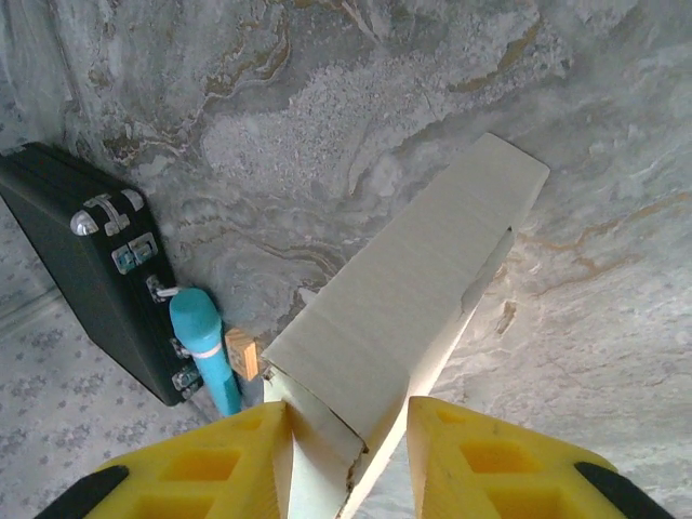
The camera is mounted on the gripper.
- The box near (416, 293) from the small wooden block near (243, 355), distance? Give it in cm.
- Best guess: 35.1 centimeters.
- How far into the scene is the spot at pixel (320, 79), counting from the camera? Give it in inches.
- Around 7.9 inches.
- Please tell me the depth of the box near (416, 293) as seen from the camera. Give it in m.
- It's about 0.103 meters away.
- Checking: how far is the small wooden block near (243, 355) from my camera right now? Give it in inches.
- It's about 16.6 inches away.
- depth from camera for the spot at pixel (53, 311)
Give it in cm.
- Roughly 77.6 centimeters.
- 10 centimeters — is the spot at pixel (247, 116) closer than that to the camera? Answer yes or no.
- no
